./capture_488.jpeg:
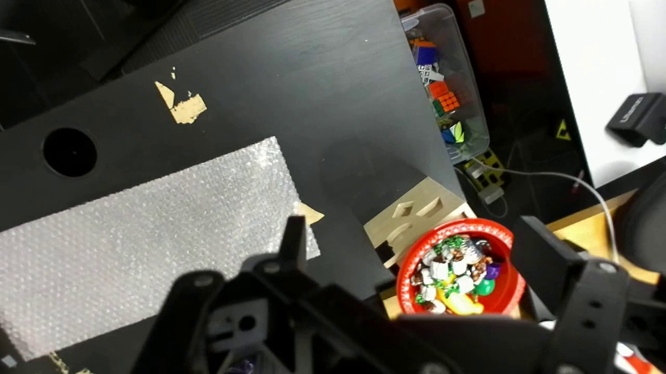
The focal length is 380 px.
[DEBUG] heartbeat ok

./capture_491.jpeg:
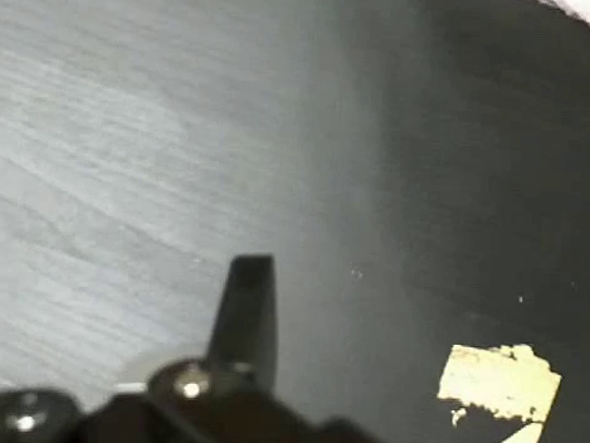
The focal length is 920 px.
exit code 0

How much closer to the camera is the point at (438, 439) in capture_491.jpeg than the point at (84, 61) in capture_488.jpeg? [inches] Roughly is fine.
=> 29 in
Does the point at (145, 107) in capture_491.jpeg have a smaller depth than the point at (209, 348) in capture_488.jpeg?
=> no
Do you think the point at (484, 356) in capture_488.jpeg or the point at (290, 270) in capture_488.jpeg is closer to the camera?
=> the point at (484, 356) in capture_488.jpeg
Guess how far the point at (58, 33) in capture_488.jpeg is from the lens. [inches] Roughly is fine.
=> 44 in
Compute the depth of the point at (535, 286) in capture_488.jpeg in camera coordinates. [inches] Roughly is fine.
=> 6 in
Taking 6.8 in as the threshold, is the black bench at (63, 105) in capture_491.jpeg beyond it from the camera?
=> yes
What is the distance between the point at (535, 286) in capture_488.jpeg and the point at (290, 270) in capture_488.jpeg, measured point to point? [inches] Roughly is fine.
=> 4 in
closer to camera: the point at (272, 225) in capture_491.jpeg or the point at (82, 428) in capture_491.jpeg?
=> the point at (82, 428) in capture_491.jpeg
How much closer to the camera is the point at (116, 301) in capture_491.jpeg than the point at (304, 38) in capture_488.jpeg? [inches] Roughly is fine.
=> 6 in
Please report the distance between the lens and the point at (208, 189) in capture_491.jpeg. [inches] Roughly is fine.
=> 16 in
